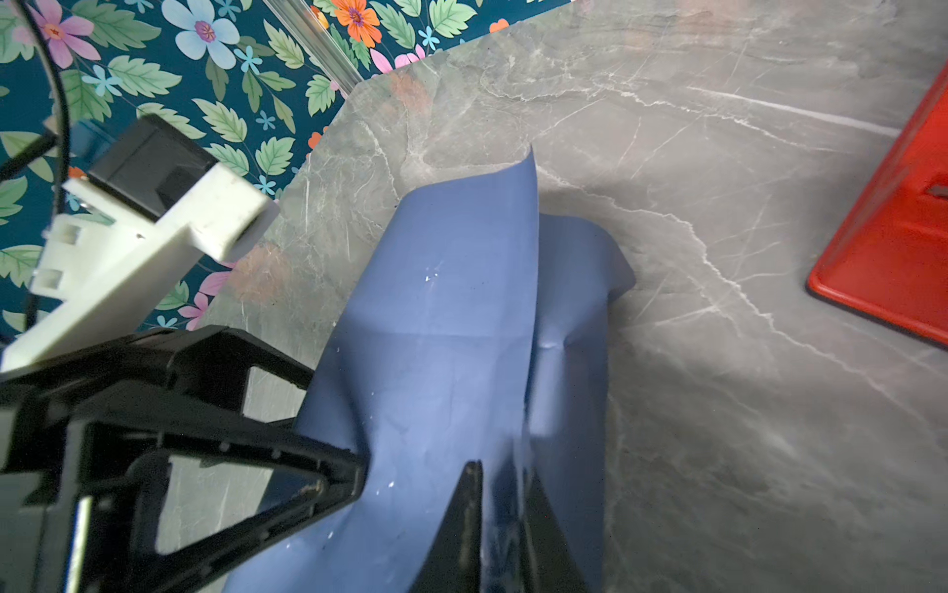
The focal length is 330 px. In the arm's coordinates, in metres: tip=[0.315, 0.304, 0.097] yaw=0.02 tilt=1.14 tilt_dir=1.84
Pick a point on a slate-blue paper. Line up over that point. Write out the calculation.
Slate-blue paper: pixel (462, 367)
Where the gripper would land: (496, 476)
Gap right in the picture: about -0.016 m
Gap up in the picture: about 0.035 m
Picture right, in the arm's axes = (cos(yaw), sin(yaw)) = (cos(0.02), sin(0.02)) = (1.000, 0.020)
Picture up, in the arm's axes = (-sin(yaw), cos(yaw)) = (-0.020, 1.000)
Move = gap right * picture right + gap up * picture up = -0.016 * (1.000, 0.020) + 0.035 * (-0.020, 1.000) = (-0.017, 0.035) m
Goal = tip + move = (0.315, 0.304) + (-0.017, 0.035) = (0.298, 0.339) m
Distance to move = sqrt((-0.017)^2 + 0.035^2) = 0.039 m
Already lined up (within 0.02 m)? 0.039 >= 0.02, so no
